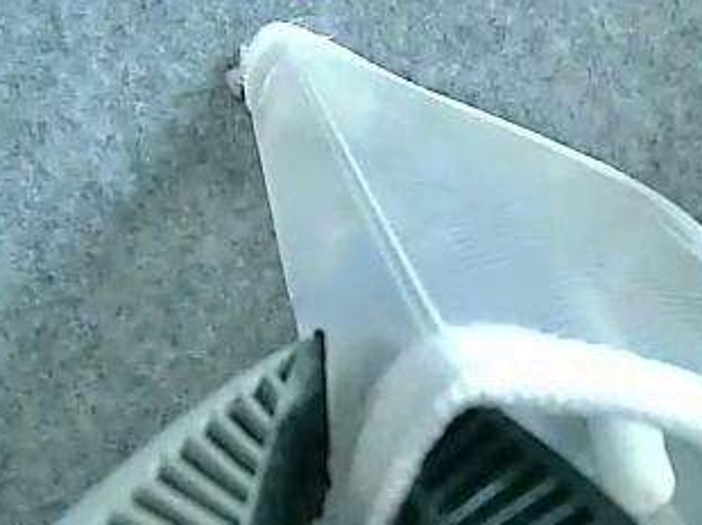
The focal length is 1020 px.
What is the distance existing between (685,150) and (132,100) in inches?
6.33

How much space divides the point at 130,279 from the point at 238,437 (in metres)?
0.163

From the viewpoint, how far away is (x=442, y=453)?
4.21 inches

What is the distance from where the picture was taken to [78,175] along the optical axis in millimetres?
266

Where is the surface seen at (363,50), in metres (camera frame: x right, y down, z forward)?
(0.003, -0.058, 0.282)

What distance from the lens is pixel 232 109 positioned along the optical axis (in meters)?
0.274

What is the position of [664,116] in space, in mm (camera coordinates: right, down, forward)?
(95, -44, 302)

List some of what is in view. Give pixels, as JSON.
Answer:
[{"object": "translucent mesh pouch", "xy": [578, 252]}]

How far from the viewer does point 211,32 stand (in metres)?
0.274

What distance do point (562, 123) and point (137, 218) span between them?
0.403 feet

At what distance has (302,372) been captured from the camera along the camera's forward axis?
0.128 m

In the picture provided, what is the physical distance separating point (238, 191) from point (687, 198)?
5.29 inches

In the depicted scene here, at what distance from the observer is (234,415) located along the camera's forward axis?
0.118 metres

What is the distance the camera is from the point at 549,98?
0.294 metres

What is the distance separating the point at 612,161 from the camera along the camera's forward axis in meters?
0.298
